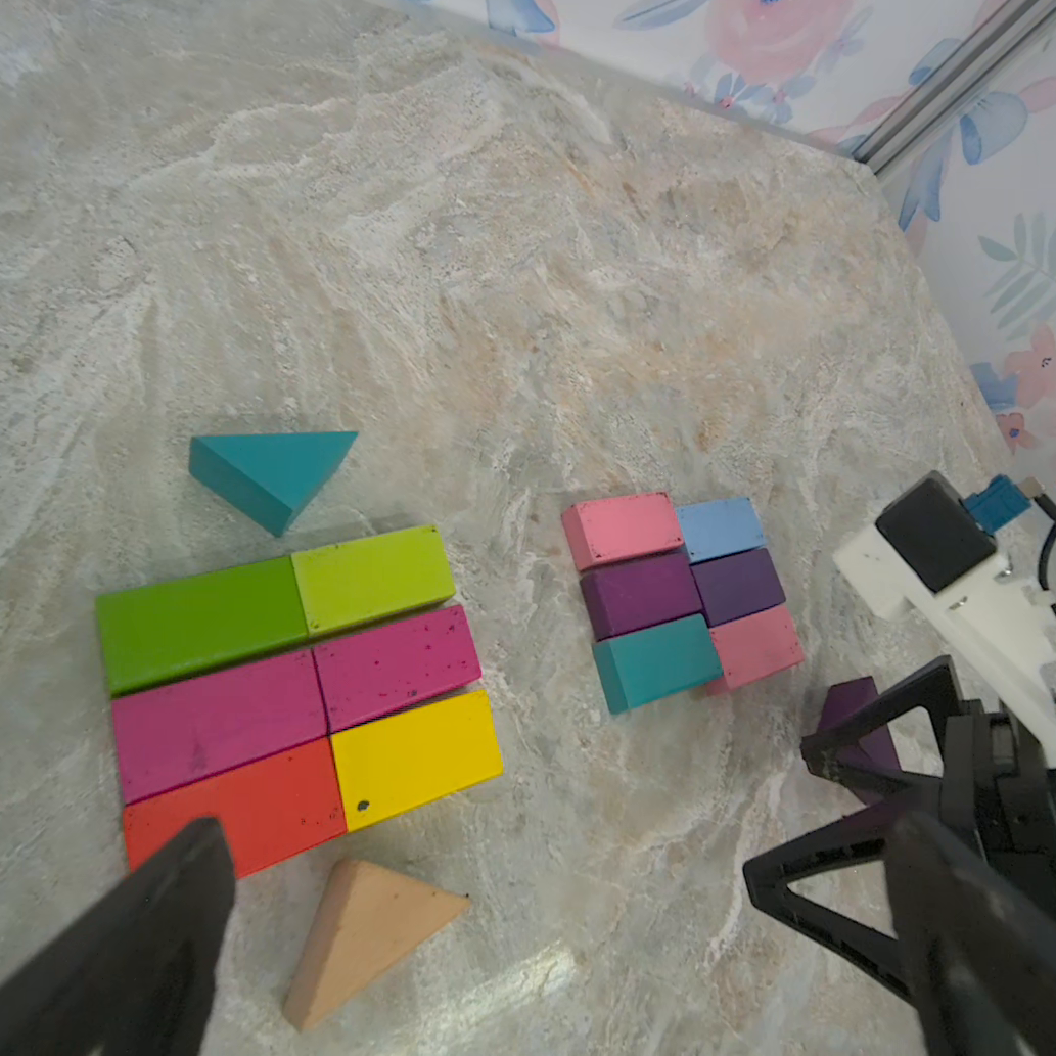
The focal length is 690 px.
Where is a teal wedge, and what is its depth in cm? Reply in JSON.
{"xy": [278, 473], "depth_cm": 24.7}
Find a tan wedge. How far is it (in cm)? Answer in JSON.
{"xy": [368, 932], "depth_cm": 20.6}
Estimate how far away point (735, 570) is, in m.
0.37
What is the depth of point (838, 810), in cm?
35.6
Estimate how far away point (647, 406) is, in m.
0.40
